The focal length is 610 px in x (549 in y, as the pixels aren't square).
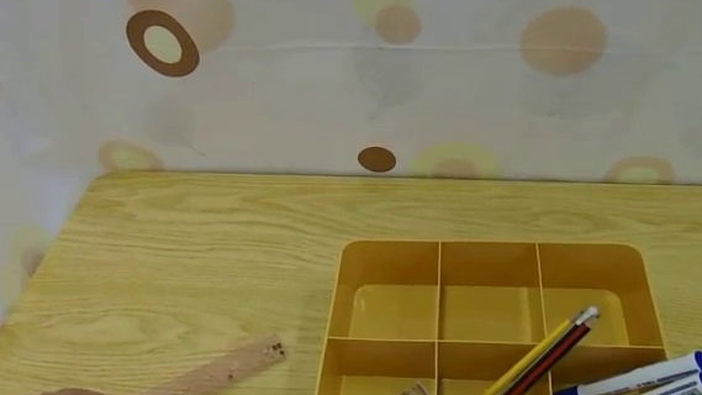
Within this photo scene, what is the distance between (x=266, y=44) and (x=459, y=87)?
0.19m

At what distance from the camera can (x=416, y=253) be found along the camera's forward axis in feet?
1.73

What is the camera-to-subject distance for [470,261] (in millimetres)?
516

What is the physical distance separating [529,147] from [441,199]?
11.4 cm

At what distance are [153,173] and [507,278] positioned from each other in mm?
450

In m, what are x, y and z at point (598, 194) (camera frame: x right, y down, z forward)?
(0.268, -0.004, 0.643)

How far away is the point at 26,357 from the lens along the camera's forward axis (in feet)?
1.96

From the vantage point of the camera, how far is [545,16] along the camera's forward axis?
0.53m

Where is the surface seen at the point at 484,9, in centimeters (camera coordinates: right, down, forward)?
(11.7, -18.2, 53.0)

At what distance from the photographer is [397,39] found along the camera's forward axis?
1.869ft

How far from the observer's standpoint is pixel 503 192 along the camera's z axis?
26.23 inches

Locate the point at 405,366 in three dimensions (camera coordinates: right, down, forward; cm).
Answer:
(4.8, 16.2, 52.5)

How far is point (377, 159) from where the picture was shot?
70.1 centimetres

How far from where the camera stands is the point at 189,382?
21.55 inches

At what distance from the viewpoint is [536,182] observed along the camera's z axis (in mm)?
670
